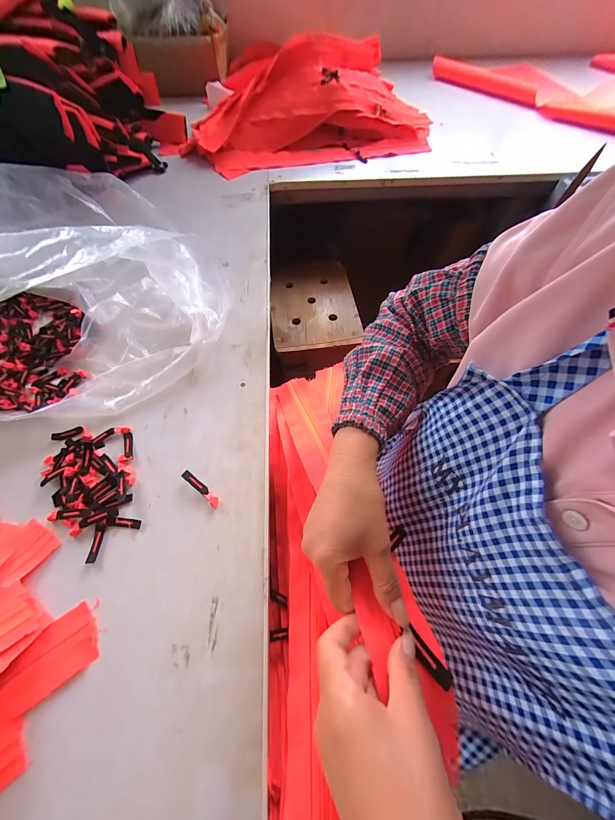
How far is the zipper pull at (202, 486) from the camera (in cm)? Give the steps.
Edges: (183, 471), (218, 505)
Real size ~ 6.8 cm
Apparent size = sqrt((218 - 183)**2 + (505 - 471)**2) = 49 px
Focal length ~ 280 px
Depth = focal length * real size / apparent size = 280 * 6.8 / 49 = 38.9 cm
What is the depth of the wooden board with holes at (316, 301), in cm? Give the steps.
Edges: (316, 261), (316, 348)
Real size ~ 25.3 cm
Apparent size = 348 - 261 = 87 px
Depth = focal length * real size / apparent size = 280 * 25.3 / 87 = 81.4 cm
